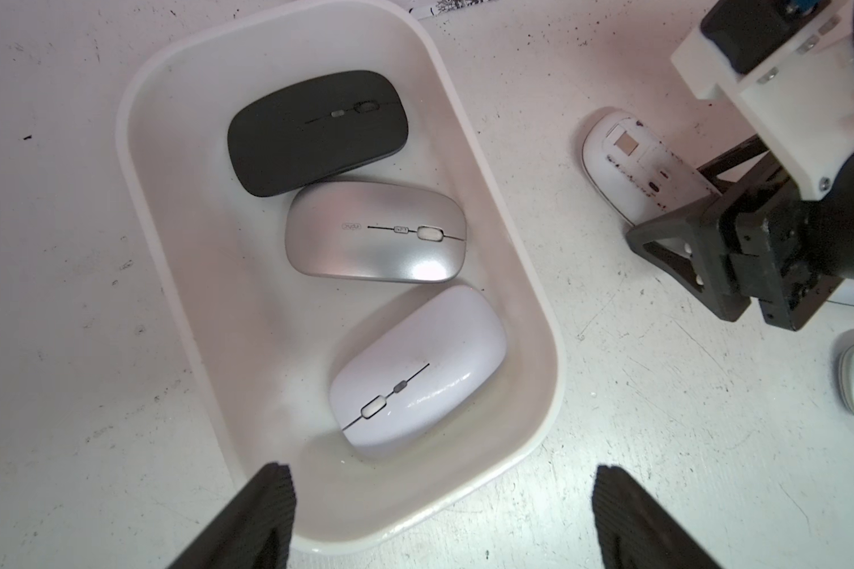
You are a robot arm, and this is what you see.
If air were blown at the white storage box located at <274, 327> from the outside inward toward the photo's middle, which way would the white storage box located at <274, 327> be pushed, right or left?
Right.

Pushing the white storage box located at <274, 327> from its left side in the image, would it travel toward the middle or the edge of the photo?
The middle.

